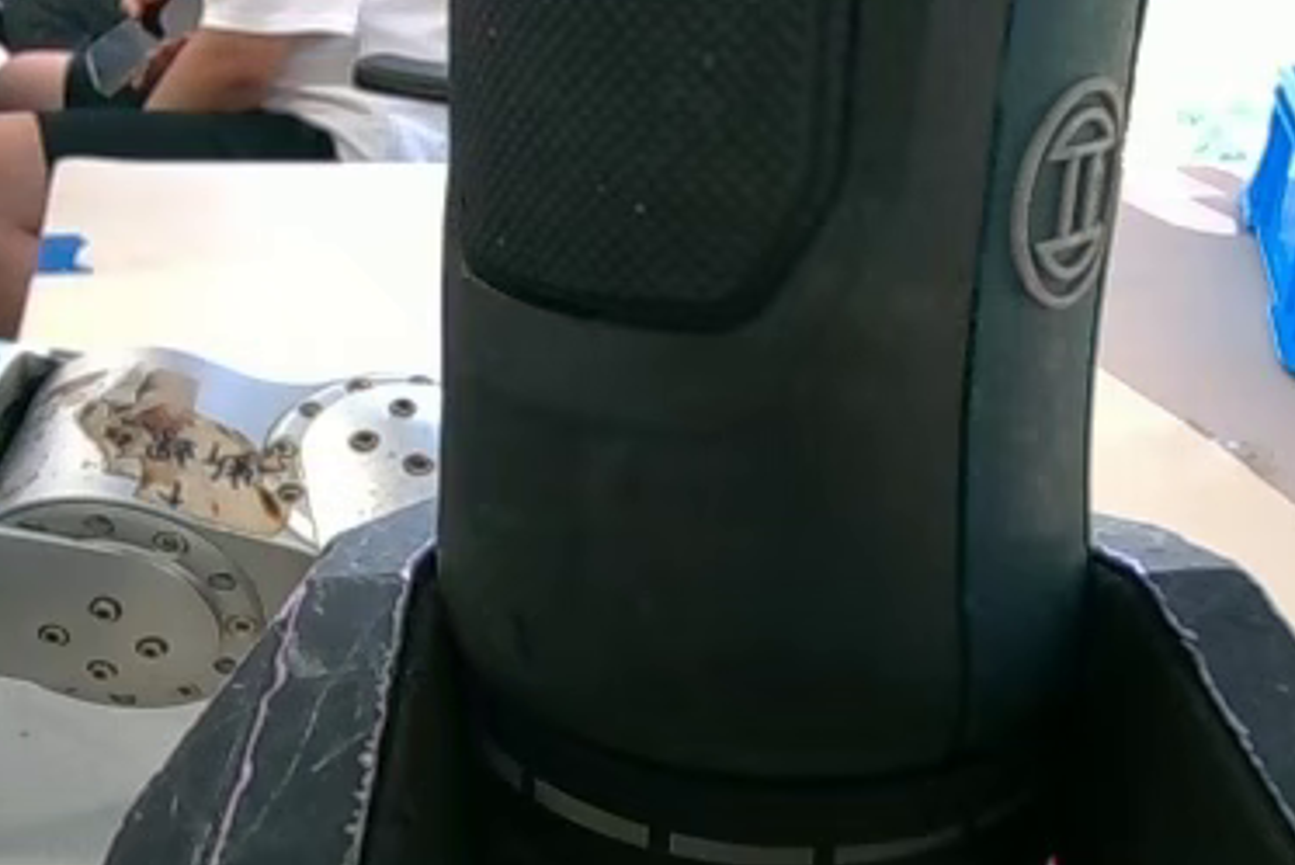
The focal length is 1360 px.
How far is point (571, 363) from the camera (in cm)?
6.7
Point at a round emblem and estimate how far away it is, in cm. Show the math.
Position in the image: (1071, 175)
Edge pixels: (1050, 307), (1082, 84)
Size in pixels = √((1082 − 1050)² + (307 − 84)²) = 225 px
Real size ≈ 1.1 cm
Distance from the camera = focal length × real size ÷ size in pixels = 1360 × 1.1 ÷ 225 = 6.6 cm
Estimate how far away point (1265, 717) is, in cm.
6.4
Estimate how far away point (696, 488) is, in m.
0.066
